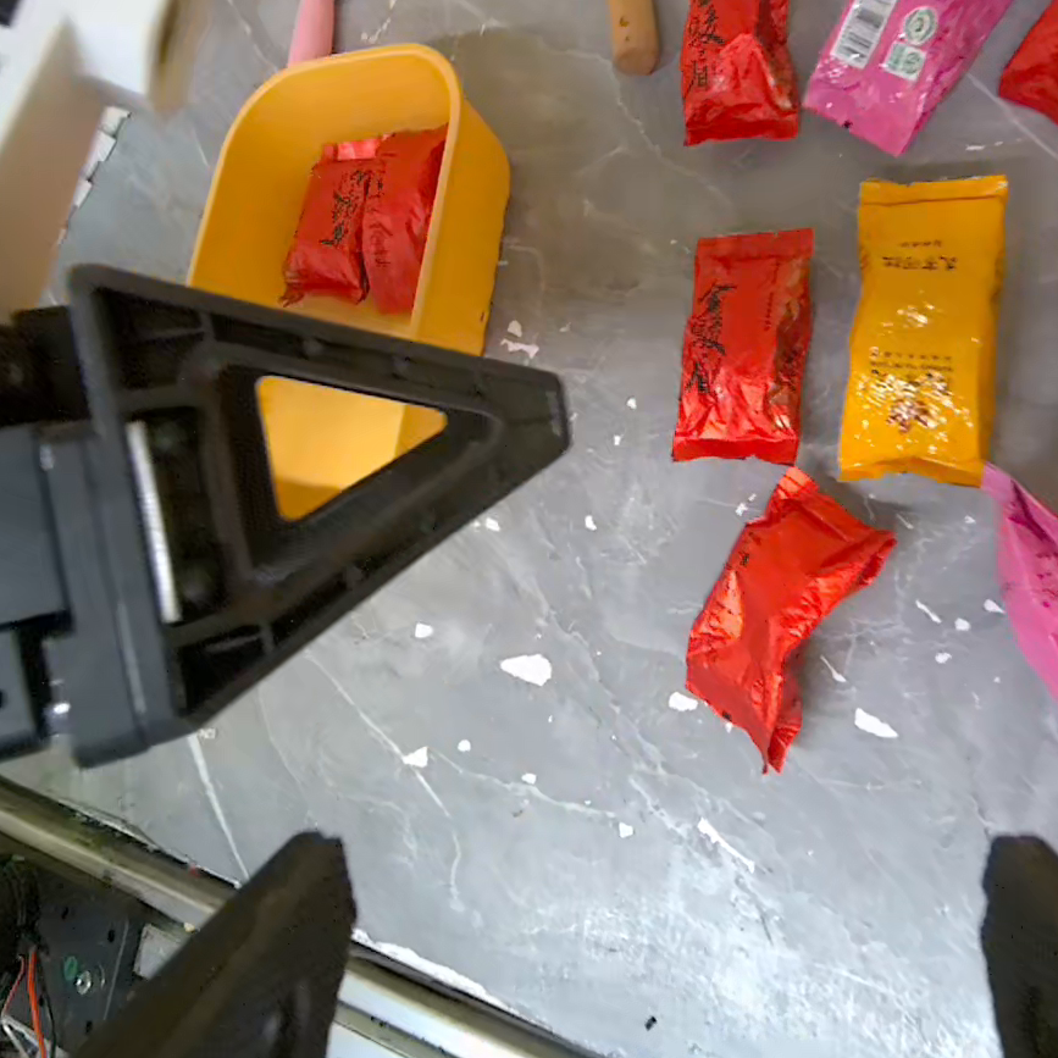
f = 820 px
<question>will need to grip the red tea bag at (751, 305), how wide is it
[millimetres]</question>
<answer>52 mm</answer>
<question>wondering how long the red tea bag at (751, 305) is
[millimetres]</question>
<answer>95 mm</answer>
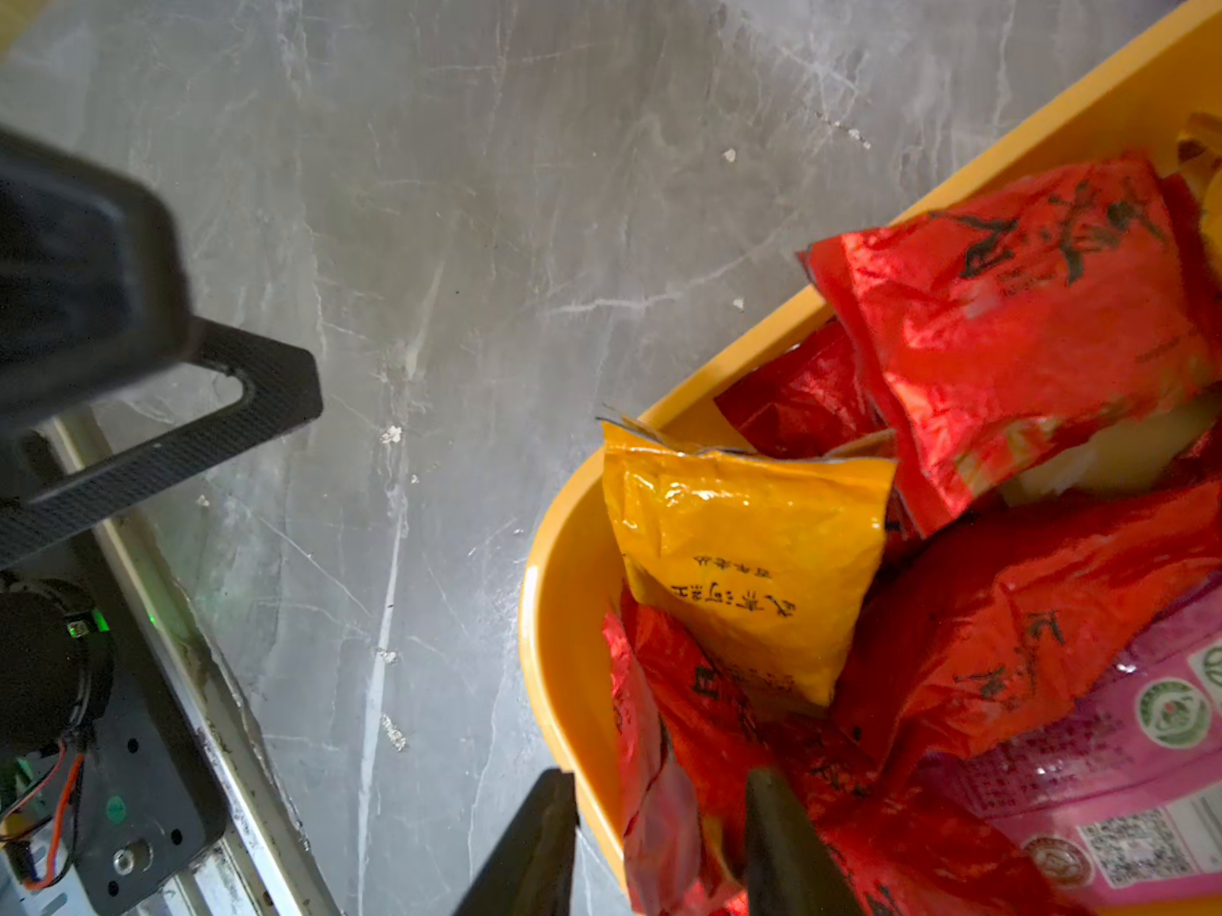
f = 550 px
<question>will need to grip the red sachet at (1024, 321), how wide is it
[millimetres]</question>
<answer>47 mm</answer>
<question>wondering how long the red sachet at (1024, 321) is
[millimetres]</question>
<answer>70 mm</answer>
